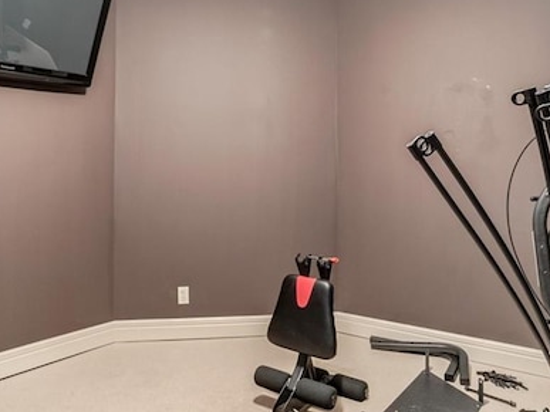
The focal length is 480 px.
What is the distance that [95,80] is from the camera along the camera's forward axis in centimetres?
288

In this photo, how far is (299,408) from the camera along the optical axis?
2241 millimetres

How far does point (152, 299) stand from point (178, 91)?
4.48 ft

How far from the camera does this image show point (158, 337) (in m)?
3.12

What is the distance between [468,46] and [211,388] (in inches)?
93.8

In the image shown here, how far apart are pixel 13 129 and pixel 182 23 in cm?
126

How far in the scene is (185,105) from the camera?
308cm

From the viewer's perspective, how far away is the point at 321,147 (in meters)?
3.30

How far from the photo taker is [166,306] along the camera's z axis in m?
3.14

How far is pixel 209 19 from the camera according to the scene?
3.08 metres

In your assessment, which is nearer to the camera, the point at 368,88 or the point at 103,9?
the point at 103,9

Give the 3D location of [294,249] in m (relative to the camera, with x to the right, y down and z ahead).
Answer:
(0.13, 0.29, 3.29)

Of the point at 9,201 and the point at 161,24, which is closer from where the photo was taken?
the point at 9,201

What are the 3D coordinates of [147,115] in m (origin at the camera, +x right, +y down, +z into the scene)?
(-0.84, -0.59, 3.05)

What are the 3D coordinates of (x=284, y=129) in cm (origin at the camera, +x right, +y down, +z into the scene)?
(6, -52, 323)

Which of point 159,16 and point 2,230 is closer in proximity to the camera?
point 2,230

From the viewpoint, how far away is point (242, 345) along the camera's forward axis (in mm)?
3060

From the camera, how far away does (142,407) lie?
89.0 inches

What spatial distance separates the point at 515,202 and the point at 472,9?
1142 mm

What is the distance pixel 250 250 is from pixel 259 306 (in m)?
0.37

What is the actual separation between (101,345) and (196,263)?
769 millimetres
